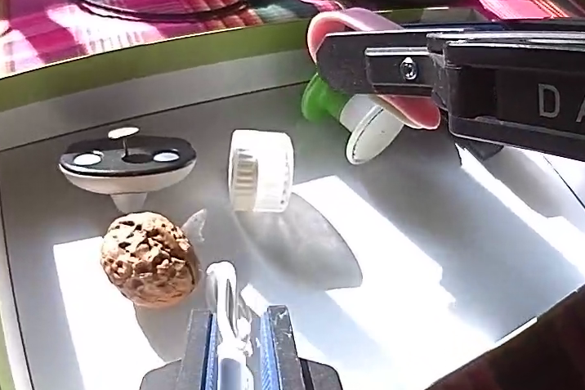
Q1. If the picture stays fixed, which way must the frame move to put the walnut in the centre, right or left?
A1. Left

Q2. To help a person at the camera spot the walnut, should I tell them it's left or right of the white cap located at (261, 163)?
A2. Left

